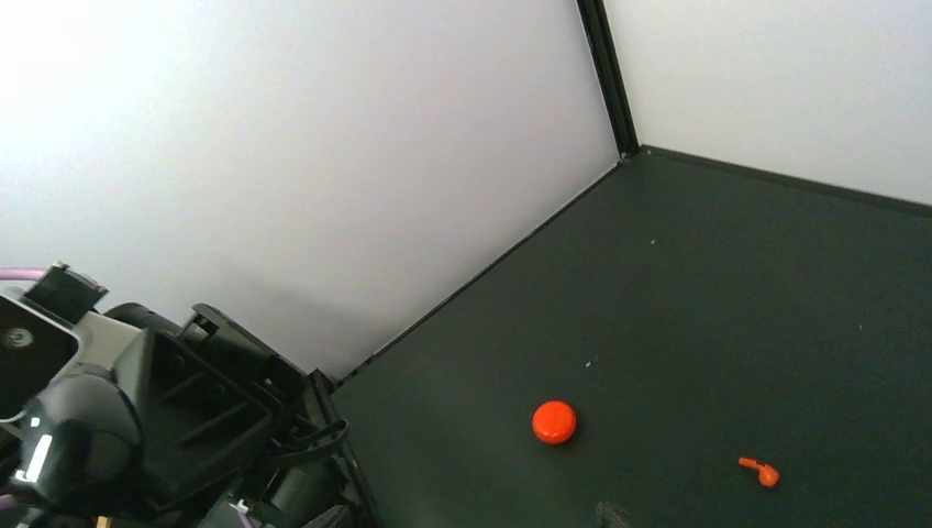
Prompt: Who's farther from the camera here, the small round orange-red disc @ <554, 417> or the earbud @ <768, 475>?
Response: The small round orange-red disc.

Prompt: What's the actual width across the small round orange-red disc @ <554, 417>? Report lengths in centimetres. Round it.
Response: Approximately 5 cm.

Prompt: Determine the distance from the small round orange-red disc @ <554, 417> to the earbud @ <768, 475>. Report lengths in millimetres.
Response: Approximately 205 mm.

